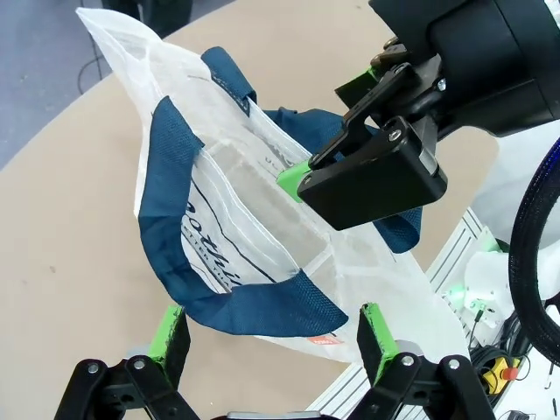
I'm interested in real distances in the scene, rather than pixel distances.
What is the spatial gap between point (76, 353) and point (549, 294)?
872 mm

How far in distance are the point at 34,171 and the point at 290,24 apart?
509mm

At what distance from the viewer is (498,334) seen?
714 mm

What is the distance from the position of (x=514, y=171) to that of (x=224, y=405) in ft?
4.663

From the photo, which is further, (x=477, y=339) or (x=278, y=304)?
(x=477, y=339)

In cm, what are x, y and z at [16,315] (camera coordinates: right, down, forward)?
(-39.4, 15.1, 33.7)

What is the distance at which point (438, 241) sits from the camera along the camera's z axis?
1.710ft

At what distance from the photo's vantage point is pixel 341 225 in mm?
141

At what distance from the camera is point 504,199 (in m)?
1.257

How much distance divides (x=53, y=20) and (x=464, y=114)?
209.8 cm

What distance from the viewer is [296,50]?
0.512m

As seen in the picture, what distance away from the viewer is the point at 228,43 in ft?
1.589

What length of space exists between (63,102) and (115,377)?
161.4 cm

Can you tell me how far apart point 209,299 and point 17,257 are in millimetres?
328

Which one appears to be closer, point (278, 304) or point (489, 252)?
point (278, 304)

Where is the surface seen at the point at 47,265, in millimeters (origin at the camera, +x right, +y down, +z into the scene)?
(-333, 74, 365)

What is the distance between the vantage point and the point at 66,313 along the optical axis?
36.2 cm

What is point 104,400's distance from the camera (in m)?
0.082

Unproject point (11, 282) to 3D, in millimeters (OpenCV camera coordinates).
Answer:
(-401, 102, 343)

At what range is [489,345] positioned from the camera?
0.697m

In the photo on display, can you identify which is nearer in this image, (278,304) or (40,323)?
(278,304)

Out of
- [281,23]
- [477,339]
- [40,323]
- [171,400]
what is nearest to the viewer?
[171,400]

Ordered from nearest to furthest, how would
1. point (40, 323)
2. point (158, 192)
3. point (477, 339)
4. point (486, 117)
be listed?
point (486, 117)
point (158, 192)
point (40, 323)
point (477, 339)
